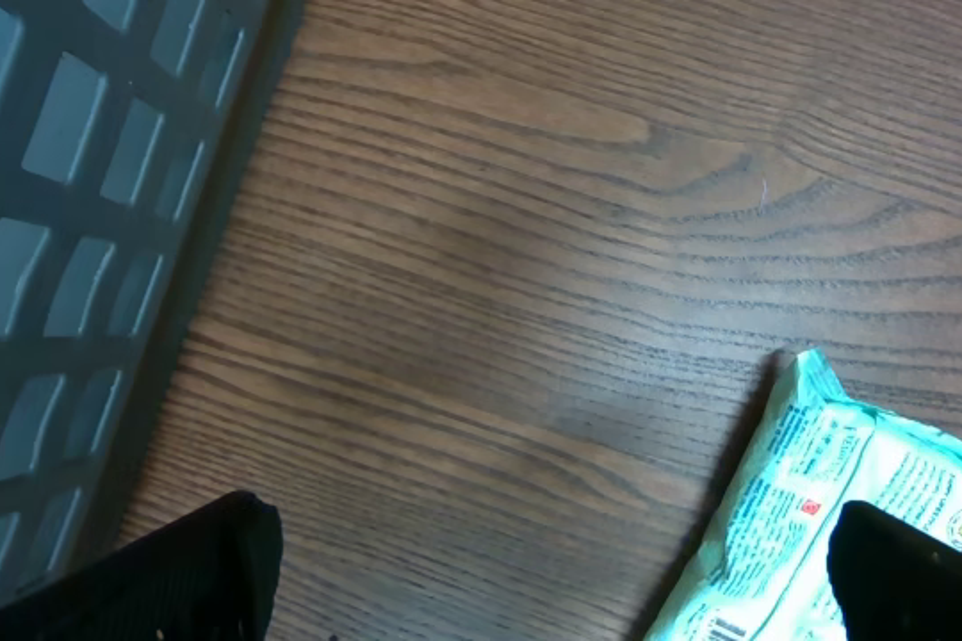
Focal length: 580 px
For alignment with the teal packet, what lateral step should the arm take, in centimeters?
right: 9

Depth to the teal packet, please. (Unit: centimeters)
18

